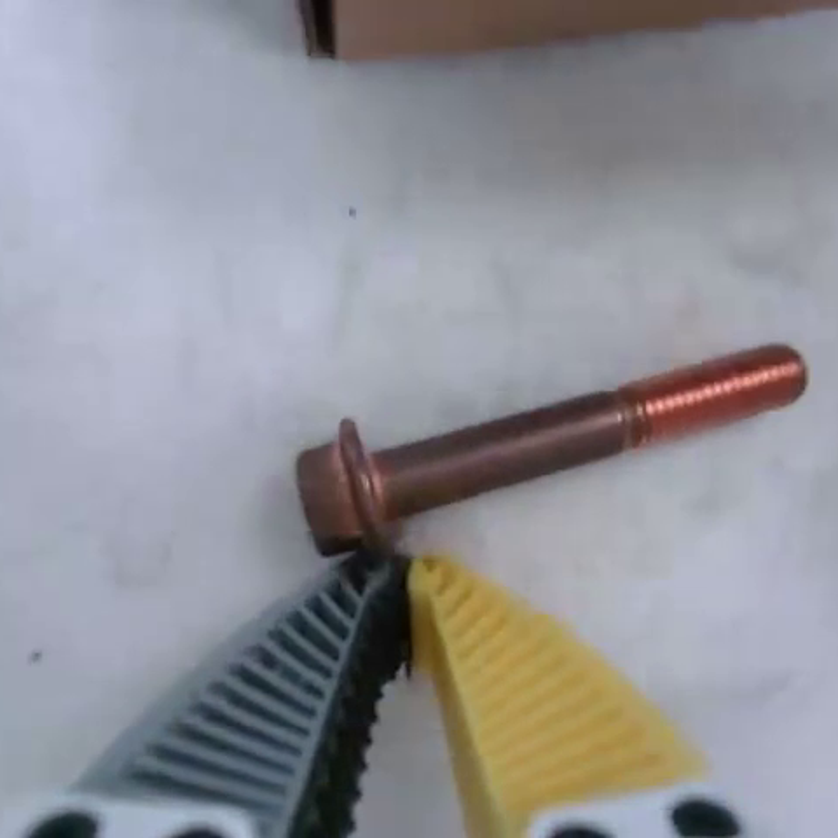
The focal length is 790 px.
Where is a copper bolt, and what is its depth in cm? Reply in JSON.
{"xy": [547, 446], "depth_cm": 12.6}
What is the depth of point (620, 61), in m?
0.130
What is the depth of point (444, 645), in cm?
10.5
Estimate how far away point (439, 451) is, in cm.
12.4
